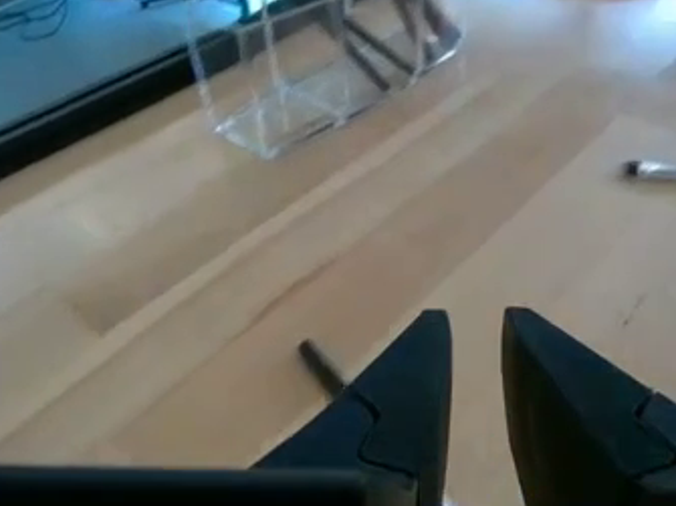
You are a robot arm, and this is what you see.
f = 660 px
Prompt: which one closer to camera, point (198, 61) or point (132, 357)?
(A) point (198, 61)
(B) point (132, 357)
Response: B

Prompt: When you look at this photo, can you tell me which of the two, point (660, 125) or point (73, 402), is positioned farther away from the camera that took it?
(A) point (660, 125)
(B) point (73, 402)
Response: A

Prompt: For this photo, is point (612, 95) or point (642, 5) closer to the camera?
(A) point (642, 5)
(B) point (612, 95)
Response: B

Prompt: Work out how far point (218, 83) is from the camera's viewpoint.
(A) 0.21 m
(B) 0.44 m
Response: B

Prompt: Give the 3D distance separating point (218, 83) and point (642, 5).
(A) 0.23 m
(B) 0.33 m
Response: B

